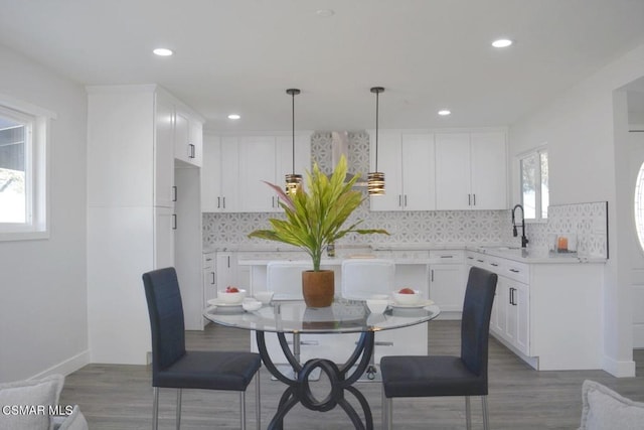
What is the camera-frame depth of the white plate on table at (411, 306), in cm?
252.3
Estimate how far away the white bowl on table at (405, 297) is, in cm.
252.0
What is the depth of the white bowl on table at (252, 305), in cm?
249.6
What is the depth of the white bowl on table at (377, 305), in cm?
236.9
